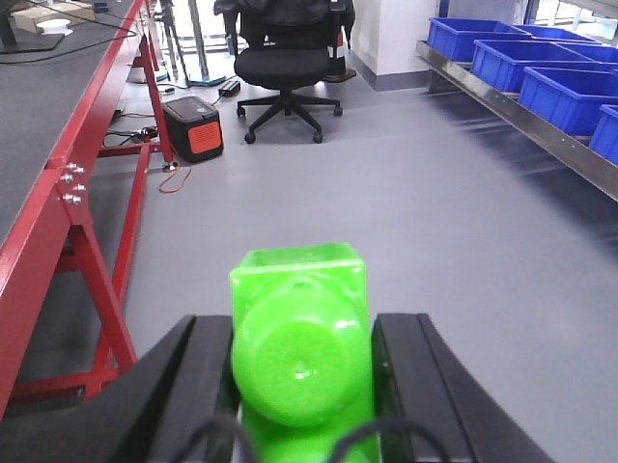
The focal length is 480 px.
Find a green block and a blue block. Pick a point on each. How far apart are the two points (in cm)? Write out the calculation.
Green block: at (301, 349), depth ≈ 9.2 cm
Blue block: at (567, 96), depth ≈ 178.9 cm
Gap across the image ≈ 110.7 cm
Depth gap = 178.9 − 9.2 = 169.7 cm
Distance = √(gap across the image² + depth gap²) = √(110.7² + 169.7²) = 202.6 cm
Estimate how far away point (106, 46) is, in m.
1.51
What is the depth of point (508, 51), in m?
2.37
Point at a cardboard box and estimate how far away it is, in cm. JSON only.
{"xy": [26, 19], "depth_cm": 167.6}
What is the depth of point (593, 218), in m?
1.97
